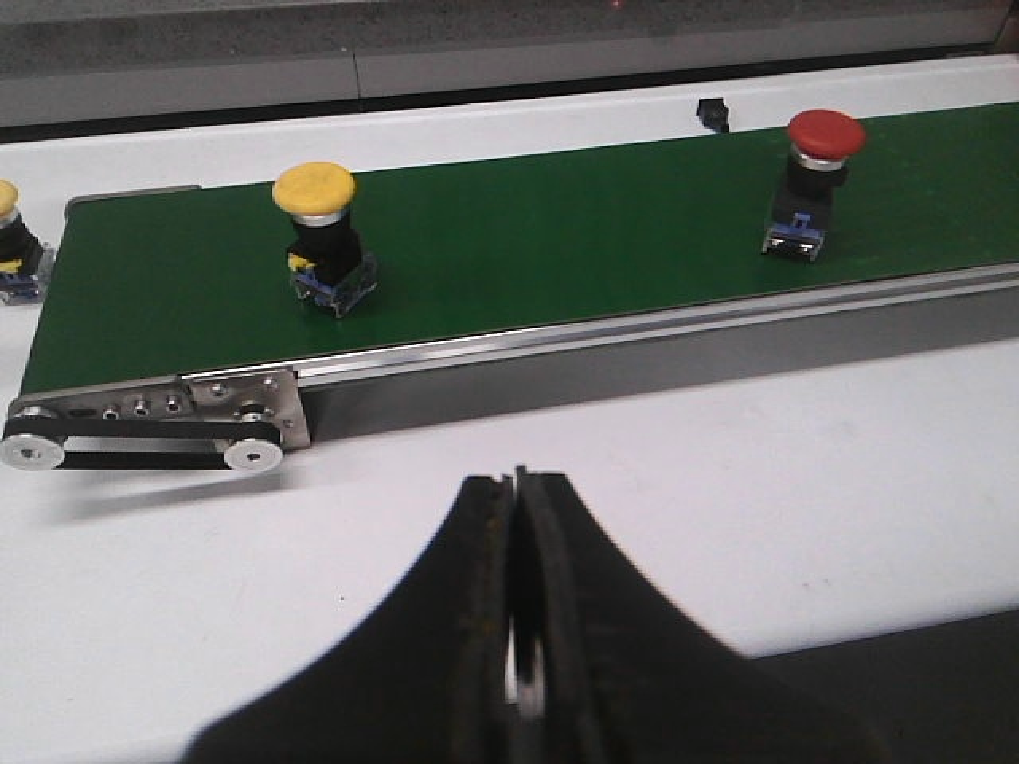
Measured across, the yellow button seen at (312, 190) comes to 0.038 m.
